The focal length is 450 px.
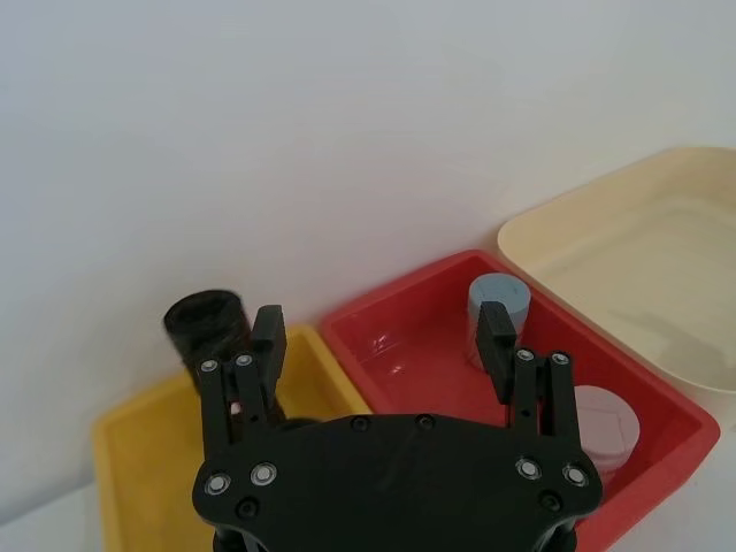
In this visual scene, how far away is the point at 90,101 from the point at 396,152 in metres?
0.211

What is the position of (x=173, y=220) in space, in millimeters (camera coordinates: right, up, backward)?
(-125, 37, -291)

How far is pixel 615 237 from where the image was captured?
1.884ft

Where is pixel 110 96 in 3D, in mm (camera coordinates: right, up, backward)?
(-134, 95, -235)

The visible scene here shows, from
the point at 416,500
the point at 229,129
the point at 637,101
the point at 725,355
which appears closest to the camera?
the point at 416,500

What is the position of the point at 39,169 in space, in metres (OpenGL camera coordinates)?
(-0.176, 0.058, -0.241)

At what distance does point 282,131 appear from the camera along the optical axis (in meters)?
0.299

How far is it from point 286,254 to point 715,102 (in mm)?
583

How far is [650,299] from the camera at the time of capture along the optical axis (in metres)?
0.488

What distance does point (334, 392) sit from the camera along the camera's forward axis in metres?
0.355

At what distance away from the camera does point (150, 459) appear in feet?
1.201

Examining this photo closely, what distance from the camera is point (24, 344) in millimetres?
294

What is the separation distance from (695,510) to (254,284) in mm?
373

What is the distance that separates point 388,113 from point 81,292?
0.808 ft

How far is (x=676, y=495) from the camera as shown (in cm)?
34.2

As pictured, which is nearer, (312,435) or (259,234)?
(312,435)

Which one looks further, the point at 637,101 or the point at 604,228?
the point at 604,228

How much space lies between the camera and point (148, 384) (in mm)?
363

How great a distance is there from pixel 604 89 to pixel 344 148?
11.94 inches

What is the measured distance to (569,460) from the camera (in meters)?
0.107

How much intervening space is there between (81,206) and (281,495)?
0.236 meters

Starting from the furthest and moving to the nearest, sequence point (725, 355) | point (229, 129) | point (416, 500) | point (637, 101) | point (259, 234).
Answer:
1. point (637, 101)
2. point (725, 355)
3. point (259, 234)
4. point (229, 129)
5. point (416, 500)

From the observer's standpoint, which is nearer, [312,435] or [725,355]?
[312,435]
